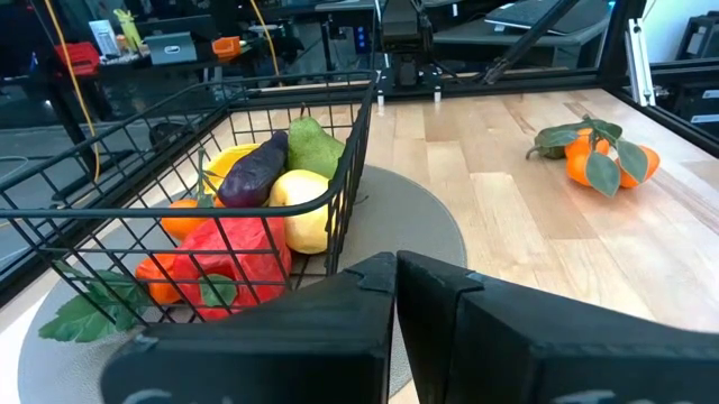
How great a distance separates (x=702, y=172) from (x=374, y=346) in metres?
0.53

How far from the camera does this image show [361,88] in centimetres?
76.5

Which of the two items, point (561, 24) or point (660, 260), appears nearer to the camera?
point (660, 260)

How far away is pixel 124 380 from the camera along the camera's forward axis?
0.04 metres

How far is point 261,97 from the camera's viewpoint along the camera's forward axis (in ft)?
2.55

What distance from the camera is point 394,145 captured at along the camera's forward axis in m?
0.54

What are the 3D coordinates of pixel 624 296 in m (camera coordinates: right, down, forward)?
(0.194, 0.069, 0.267)

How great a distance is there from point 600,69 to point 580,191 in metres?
0.42

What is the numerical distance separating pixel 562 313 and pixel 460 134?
527 millimetres

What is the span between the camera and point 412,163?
485 millimetres

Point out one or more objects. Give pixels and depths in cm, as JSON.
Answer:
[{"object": "red pepper", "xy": [230, 253], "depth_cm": 22.0}, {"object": "eggplant", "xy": [257, 170], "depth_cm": 31.5}, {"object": "lemon", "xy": [306, 233], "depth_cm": 31.0}, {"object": "green fruit", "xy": [315, 143], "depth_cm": 37.0}]

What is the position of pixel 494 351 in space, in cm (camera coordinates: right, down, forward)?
(1.9, 2.1, 5.3)

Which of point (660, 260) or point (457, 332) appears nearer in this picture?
point (457, 332)

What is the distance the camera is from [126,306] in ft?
0.87

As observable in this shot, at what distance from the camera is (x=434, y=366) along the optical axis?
7.7 cm

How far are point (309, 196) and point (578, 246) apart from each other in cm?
23.9

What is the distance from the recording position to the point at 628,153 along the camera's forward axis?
1.177 feet
